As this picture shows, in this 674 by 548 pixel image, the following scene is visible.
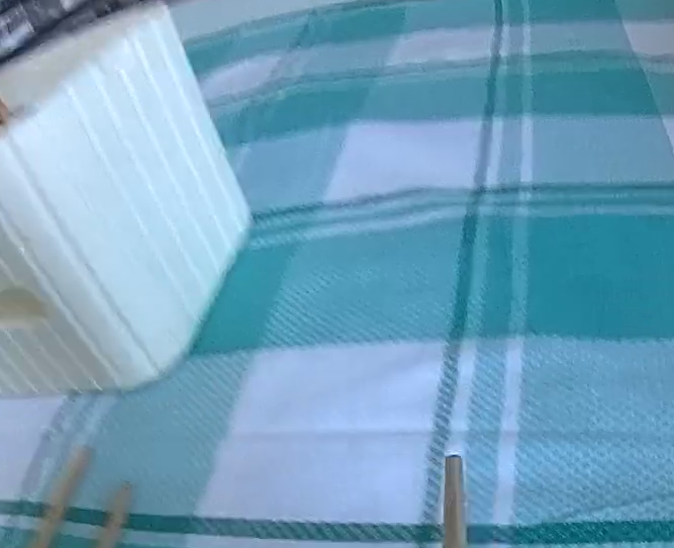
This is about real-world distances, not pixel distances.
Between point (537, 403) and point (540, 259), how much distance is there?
0.07 m

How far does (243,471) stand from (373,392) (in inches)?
2.08

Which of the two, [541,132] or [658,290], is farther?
[541,132]

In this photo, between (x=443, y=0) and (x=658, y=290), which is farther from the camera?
(x=443, y=0)

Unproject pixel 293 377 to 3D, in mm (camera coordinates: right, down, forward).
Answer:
(-16, 38, 230)

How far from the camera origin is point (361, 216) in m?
0.30

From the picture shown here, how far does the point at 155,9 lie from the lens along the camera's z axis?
24.3 centimetres

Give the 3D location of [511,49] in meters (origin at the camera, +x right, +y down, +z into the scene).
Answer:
(0.117, -0.170, 0.421)

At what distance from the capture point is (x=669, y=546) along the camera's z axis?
13.9cm

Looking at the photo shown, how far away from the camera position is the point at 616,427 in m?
0.17

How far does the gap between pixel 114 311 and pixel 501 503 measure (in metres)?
0.16

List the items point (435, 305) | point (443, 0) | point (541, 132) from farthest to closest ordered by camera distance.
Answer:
point (443, 0), point (541, 132), point (435, 305)

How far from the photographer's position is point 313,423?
0.21m

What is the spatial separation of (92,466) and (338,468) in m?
0.11

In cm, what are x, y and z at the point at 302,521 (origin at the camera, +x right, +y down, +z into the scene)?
(-1.2, 7.6, 18.2)

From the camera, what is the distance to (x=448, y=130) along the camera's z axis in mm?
341

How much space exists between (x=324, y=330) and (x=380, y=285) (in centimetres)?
3.0

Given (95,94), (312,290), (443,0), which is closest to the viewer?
(95,94)

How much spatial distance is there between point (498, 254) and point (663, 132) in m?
0.13

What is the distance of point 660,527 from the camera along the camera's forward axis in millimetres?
144

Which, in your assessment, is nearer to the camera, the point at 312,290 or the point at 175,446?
the point at 175,446

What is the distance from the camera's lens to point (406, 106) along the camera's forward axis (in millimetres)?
379

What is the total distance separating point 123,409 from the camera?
0.25 meters
